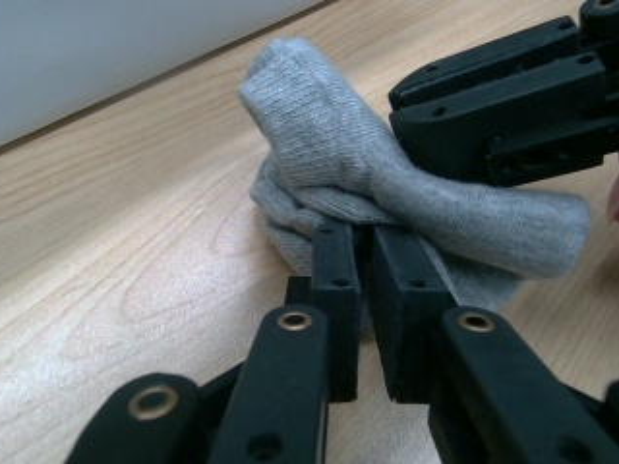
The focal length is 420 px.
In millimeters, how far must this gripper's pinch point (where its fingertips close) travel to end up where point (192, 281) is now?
45

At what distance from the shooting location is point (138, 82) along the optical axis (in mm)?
151

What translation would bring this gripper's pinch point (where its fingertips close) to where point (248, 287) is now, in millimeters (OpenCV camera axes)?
(-29, 8, 5)

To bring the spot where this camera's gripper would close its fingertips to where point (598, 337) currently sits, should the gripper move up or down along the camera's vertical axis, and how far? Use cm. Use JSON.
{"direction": "down", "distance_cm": 2.5}

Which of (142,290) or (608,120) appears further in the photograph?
(142,290)

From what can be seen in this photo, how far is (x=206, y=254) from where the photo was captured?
12.2 cm

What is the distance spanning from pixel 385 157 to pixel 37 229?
100mm

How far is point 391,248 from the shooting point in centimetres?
7.9

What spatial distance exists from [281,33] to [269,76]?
12.0cm

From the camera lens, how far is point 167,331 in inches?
4.27

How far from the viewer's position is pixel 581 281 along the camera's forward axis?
136 mm

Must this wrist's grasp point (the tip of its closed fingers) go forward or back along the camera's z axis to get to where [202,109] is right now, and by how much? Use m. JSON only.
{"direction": "forward", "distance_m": 0.042}

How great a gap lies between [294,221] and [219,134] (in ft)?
0.22

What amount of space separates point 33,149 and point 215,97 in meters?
0.06

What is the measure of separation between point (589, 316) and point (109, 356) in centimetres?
13.9

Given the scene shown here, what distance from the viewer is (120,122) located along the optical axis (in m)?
0.15

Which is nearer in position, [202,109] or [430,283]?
[430,283]

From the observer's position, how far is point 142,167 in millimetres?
137

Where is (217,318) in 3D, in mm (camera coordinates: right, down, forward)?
(-24, 23, 112)

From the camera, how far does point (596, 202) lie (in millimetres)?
157

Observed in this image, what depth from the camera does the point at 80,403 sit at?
97mm

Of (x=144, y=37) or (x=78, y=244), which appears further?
(x=144, y=37)

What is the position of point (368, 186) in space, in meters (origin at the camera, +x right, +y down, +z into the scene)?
(0.012, -0.009, 0.085)

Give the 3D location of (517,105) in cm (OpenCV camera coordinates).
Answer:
(3.7, -2.2, 7.3)

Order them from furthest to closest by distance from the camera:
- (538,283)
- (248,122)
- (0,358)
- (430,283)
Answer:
(248,122) → (538,283) → (0,358) → (430,283)

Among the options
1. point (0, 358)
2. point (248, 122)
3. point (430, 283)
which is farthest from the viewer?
point (248, 122)
